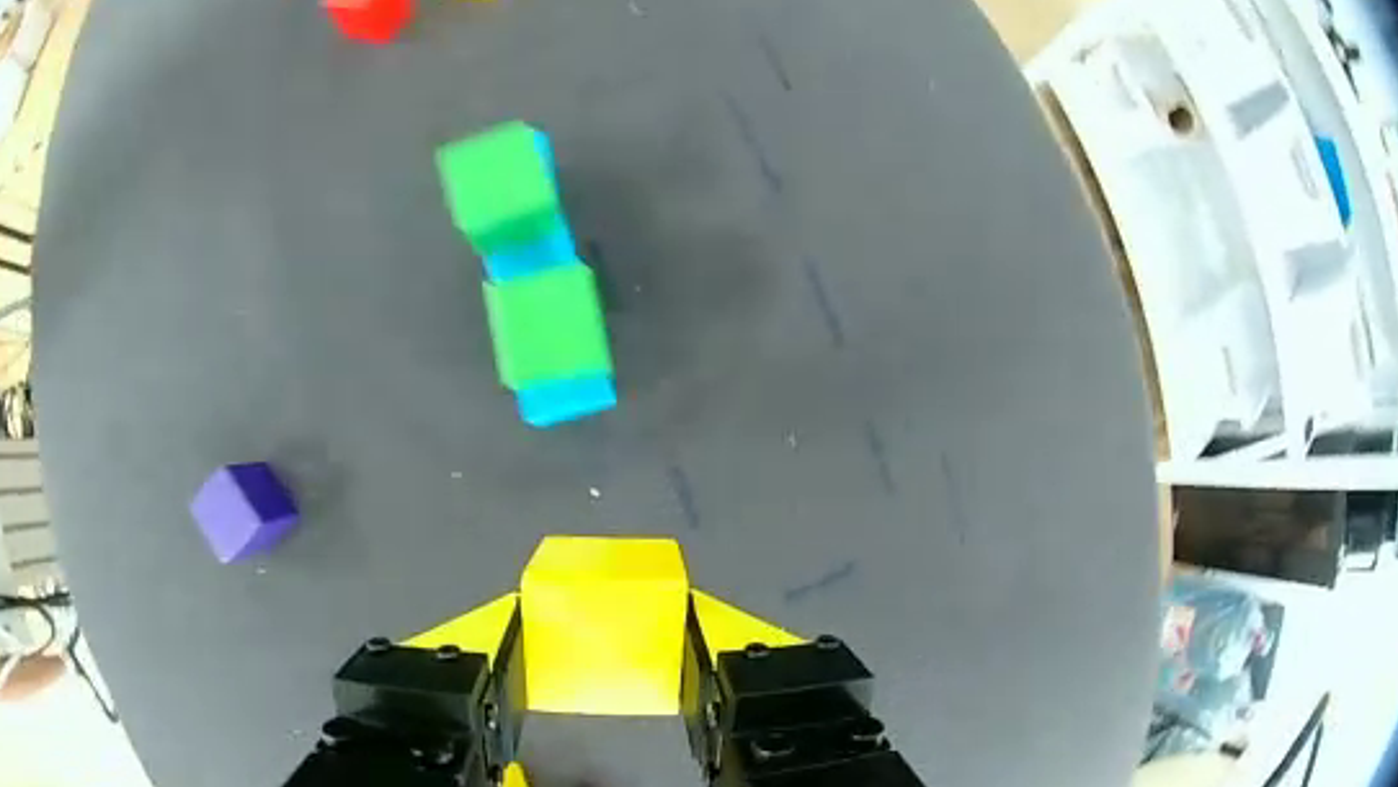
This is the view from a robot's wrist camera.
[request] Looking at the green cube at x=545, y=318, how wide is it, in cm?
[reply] 3.1 cm, roughly.
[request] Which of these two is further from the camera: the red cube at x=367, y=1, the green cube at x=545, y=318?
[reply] I think the red cube.
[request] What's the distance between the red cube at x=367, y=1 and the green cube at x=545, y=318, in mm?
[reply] Just about 198 mm.
